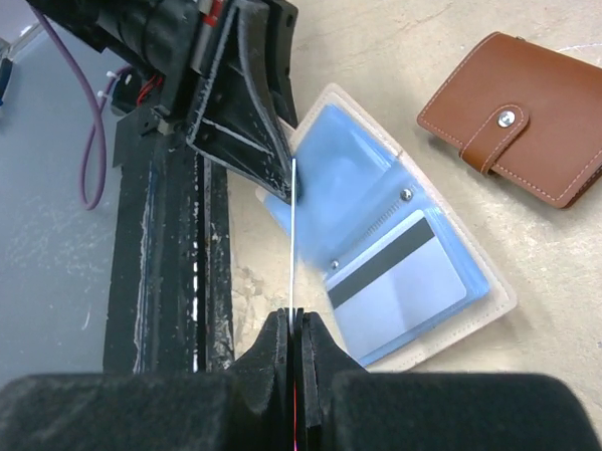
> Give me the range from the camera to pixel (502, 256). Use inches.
9.5 in.
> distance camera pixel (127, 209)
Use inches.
17.6 in.
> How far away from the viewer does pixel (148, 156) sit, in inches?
18.0 in.
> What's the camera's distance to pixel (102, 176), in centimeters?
49.6 cm.
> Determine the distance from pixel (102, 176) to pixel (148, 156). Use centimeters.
7.8 cm.
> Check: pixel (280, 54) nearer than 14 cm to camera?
No.
